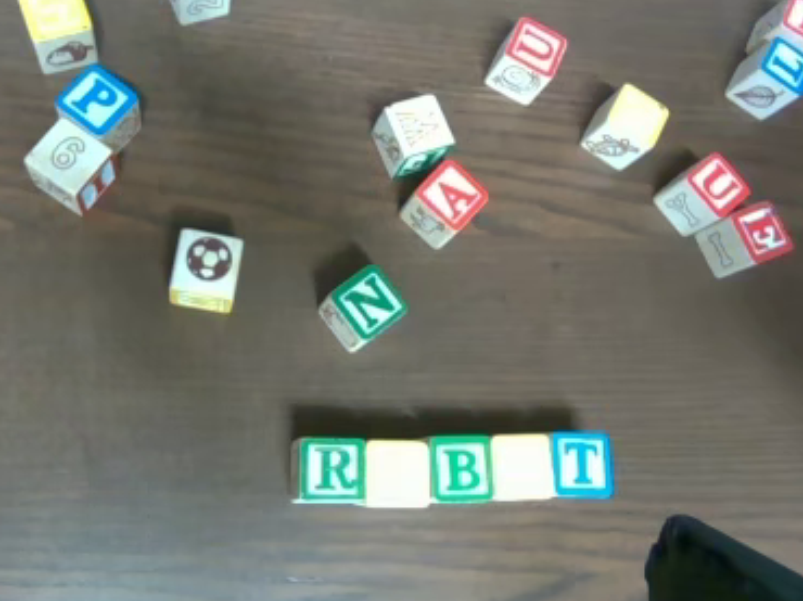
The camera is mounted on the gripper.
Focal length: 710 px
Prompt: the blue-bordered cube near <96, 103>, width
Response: 38 millimeters

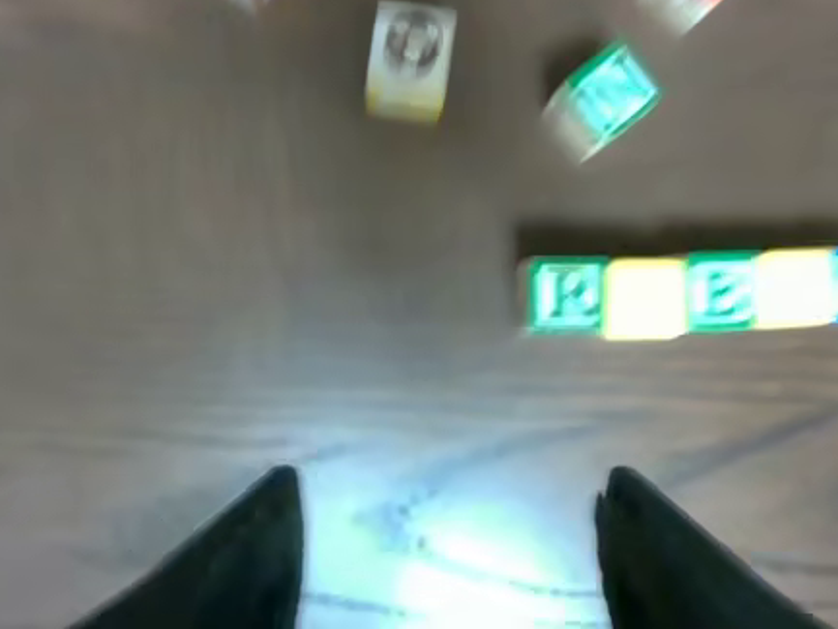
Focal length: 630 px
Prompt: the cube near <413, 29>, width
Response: 30 millimeters

